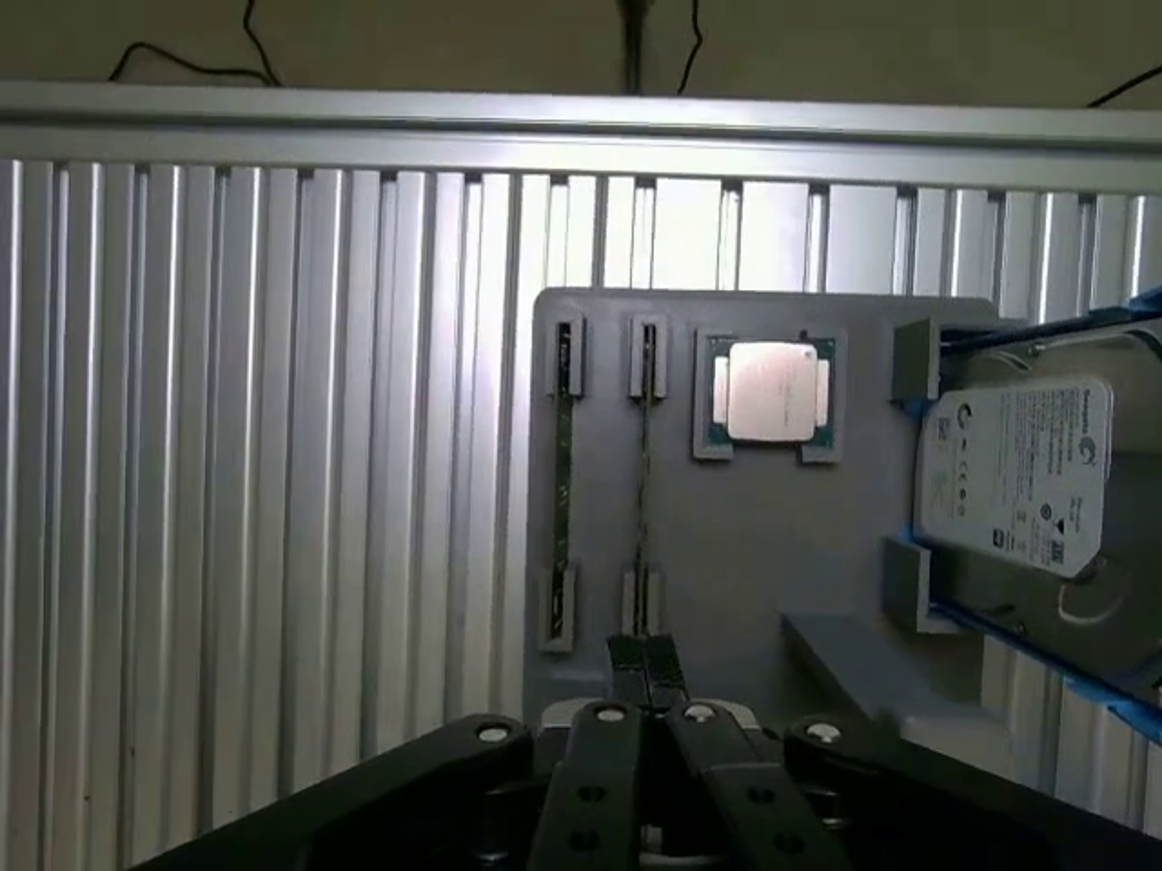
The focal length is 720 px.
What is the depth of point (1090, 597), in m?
0.200
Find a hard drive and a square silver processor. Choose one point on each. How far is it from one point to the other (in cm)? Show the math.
Hard drive: pixel (1039, 458), depth ≈ 22.4 cm
Square silver processor: pixel (772, 385), depth ≈ 30.5 cm
Difference across the image ≈ 7.0 cm
Depth difference = 30.5 - 22.4 = 8.1 cm
Straight-line distance = √(difference across the image² + depth difference²) = √(7.0² + 8.1²) = 10.7 cm
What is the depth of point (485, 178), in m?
0.332
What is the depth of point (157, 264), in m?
0.340
